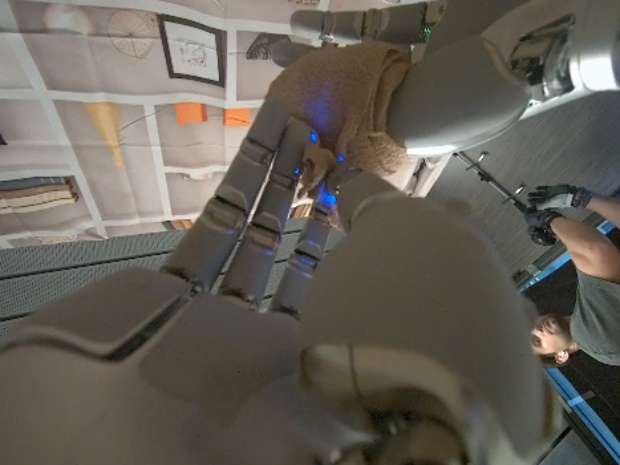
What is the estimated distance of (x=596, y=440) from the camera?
61.18 inches

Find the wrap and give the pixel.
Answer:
[337,92]

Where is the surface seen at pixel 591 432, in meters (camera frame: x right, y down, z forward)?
(1.529, 1.006, 1.568)

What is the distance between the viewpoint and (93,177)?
2.126 feet

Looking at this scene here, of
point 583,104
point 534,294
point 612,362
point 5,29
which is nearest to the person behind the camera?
point 5,29

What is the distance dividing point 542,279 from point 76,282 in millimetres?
2437

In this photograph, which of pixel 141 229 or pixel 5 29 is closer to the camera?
pixel 5 29

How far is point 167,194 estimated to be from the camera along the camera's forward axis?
29.30 inches

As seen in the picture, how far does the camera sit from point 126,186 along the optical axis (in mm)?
690

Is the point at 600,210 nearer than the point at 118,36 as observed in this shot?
No

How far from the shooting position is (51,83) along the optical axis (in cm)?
49.8

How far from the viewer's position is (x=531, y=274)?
1726mm

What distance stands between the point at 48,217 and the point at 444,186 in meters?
2.133

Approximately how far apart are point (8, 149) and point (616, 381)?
2450mm

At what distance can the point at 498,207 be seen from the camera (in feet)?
5.962

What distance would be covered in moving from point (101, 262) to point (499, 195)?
221.9cm

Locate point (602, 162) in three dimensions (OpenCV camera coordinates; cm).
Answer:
(140.4, -30.7, 143.9)

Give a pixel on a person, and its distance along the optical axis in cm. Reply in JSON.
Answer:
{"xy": [603, 288], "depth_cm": 93.7}

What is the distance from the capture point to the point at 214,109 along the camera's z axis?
2.124ft
